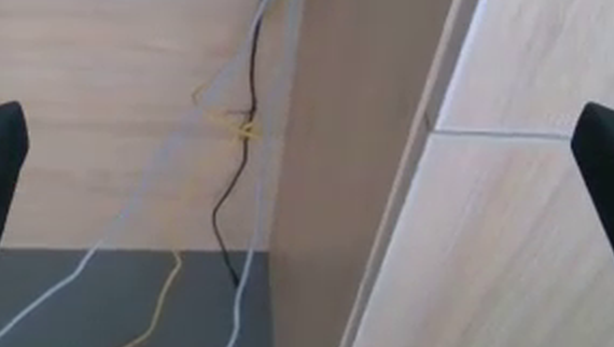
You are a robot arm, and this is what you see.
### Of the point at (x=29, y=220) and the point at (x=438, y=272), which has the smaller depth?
point at (x=438, y=272)

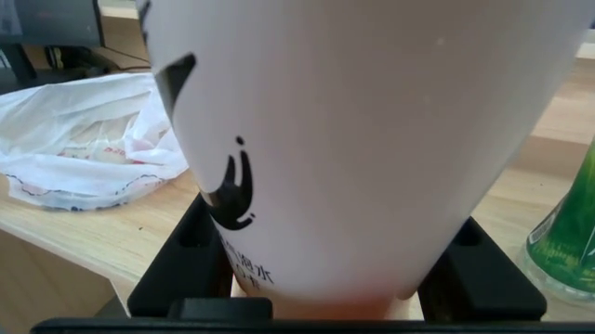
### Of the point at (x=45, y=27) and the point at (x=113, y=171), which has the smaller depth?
point at (x=113, y=171)

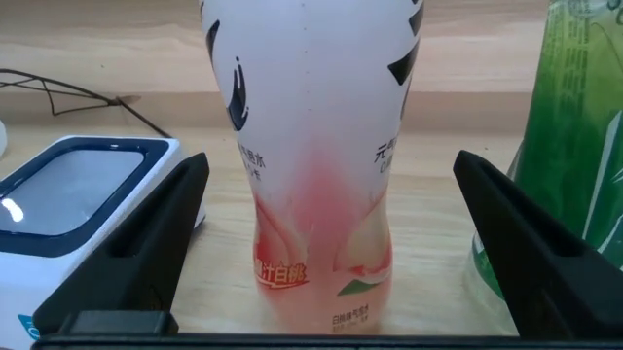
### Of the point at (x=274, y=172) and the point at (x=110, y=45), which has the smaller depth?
point at (x=274, y=172)

